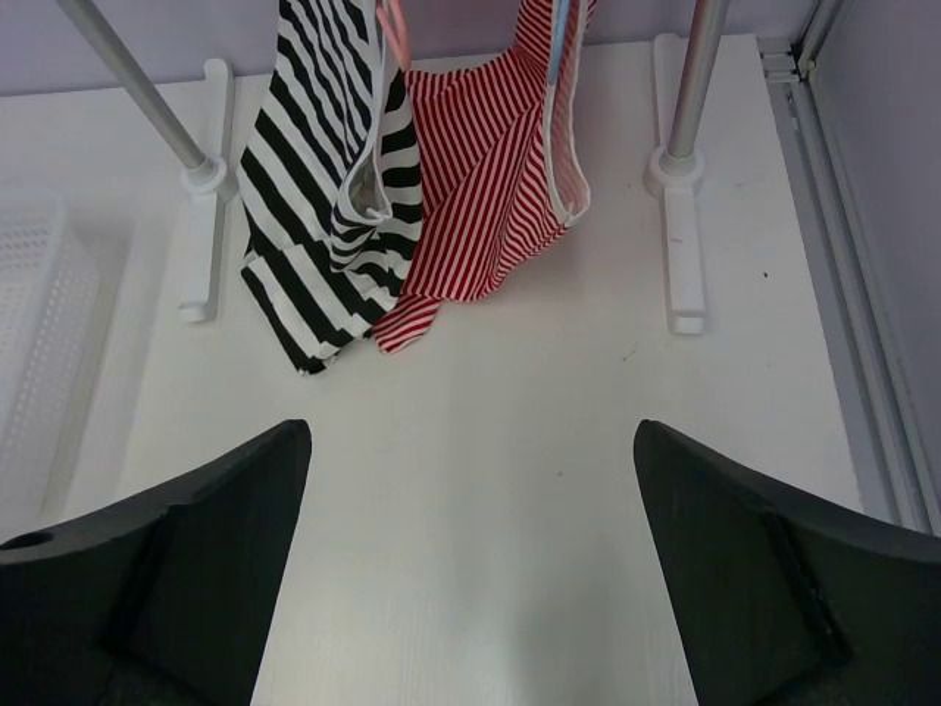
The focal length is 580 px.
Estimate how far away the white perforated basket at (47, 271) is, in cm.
55.6
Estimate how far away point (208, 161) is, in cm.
63.0
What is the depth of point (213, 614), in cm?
9.6
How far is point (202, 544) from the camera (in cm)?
9.3
